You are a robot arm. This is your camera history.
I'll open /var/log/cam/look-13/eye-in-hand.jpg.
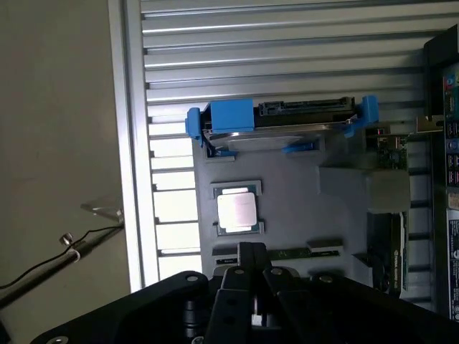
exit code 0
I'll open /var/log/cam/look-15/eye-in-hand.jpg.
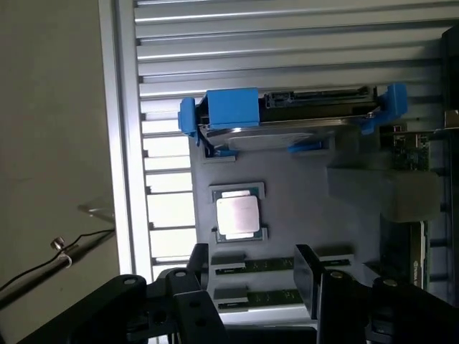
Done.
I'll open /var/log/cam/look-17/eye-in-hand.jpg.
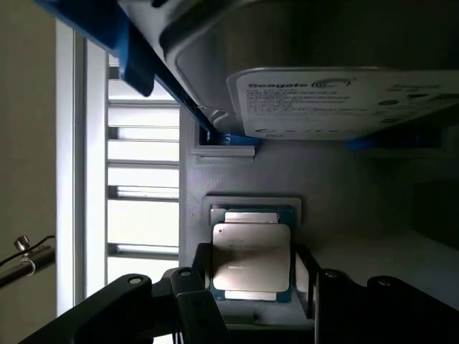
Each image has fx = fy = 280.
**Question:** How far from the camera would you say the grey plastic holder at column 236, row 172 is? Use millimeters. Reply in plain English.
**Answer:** The picture puts the grey plastic holder at column 236, row 172 at a depth of 177mm.

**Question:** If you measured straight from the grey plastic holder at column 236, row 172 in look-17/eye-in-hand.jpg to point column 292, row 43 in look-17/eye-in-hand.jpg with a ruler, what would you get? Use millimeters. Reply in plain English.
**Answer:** Measured in 3D, the distance from the grey plastic holder at column 236, row 172 in look-17/eye-in-hand.jpg to point column 292, row 43 in look-17/eye-in-hand.jpg is 134mm.

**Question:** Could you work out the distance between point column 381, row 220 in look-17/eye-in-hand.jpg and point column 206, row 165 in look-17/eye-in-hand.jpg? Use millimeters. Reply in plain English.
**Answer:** The direct distance between point column 381, row 220 in look-17/eye-in-hand.jpg and point column 206, row 165 in look-17/eye-in-hand.jpg works out to 114mm.

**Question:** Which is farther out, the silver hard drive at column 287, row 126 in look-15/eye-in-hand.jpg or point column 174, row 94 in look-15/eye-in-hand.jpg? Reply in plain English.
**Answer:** Of the silver hard drive at column 287, row 126 in look-15/eye-in-hand.jpg and point column 174, row 94 in look-15/eye-in-hand.jpg, the more distant from the viewpoint is point column 174, row 94 in look-15/eye-in-hand.jpg.

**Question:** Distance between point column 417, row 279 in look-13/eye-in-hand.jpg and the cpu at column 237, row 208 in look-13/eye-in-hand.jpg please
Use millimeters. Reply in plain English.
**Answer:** The distance from point column 417, row 279 in look-13/eye-in-hand.jpg to the cpu at column 237, row 208 in look-13/eye-in-hand.jpg is 236mm.

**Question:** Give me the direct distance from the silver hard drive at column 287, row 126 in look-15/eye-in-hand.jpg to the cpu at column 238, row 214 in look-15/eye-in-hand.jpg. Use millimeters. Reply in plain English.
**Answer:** From the silver hard drive at column 287, row 126 in look-15/eye-in-hand.jpg to the cpu at column 238, row 214 in look-15/eye-in-hand.jpg it is 151mm.

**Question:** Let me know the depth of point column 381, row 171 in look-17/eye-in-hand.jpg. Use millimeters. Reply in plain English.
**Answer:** From where the picture was taken, point column 381, row 171 in look-17/eye-in-hand.jpg is about 170mm away.

